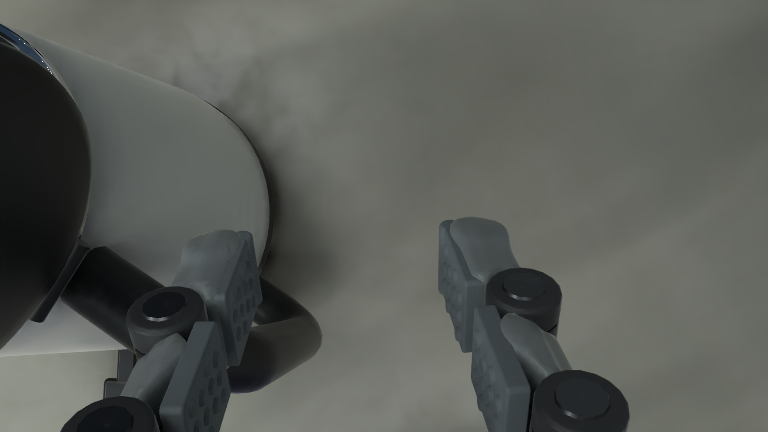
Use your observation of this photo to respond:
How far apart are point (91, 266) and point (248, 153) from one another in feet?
0.55

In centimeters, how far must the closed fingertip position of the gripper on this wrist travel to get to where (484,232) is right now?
2.9

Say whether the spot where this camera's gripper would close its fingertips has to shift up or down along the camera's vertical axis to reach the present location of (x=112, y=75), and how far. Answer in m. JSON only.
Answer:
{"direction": "up", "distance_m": 0.072}

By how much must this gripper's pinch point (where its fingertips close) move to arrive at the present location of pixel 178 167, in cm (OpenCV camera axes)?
(-8.0, -3.6, 15.3)

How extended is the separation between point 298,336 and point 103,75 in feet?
0.43

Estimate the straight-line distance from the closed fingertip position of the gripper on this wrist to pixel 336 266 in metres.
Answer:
0.28

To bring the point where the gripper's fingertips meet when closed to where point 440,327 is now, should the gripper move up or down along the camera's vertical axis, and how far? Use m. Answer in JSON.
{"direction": "down", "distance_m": 0.052}

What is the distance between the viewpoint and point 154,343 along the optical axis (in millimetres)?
108

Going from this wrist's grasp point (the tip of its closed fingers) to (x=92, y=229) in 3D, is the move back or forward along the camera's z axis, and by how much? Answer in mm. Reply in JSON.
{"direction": "forward", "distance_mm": 96}

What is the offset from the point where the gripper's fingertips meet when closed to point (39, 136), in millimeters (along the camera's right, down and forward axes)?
(-78, -35, 35)

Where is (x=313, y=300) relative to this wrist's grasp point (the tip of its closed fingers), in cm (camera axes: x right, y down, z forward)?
(-3.6, 3.7, 27.7)

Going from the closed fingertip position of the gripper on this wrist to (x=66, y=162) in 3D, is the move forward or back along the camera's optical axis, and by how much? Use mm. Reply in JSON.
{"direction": "forward", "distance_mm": 49}

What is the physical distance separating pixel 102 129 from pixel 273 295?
14.9cm

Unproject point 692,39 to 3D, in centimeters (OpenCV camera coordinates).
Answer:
(18.7, -10.7, 40.3)

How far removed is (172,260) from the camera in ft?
0.94

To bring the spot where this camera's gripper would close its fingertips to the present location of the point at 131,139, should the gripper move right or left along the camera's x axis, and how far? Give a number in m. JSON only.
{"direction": "left", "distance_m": 0.088}

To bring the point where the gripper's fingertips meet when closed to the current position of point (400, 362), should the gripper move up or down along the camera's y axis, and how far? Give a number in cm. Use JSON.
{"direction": "down", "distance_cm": 7.3}

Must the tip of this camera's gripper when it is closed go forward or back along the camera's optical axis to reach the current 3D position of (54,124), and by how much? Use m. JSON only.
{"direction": "forward", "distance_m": 0.039}

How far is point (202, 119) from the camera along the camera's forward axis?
0.34m

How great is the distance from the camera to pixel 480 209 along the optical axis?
0.40 metres
